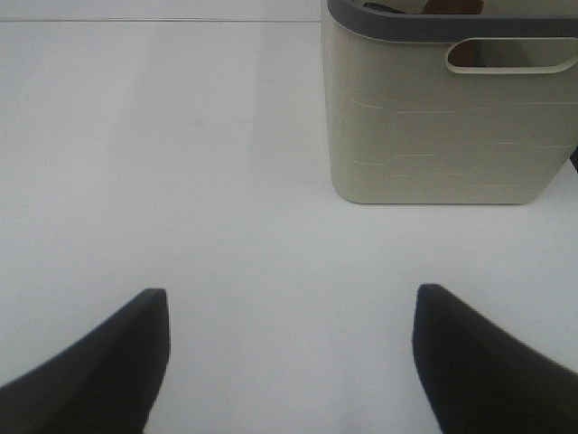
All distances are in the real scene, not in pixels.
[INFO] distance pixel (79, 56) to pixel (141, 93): 13.2 centimeters.
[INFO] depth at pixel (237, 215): 45.5 centimeters.
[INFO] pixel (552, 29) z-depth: 29.1 centimeters.
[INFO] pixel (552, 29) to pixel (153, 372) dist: 31.0 centimeters.
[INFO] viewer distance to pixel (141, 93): 58.5 centimeters.
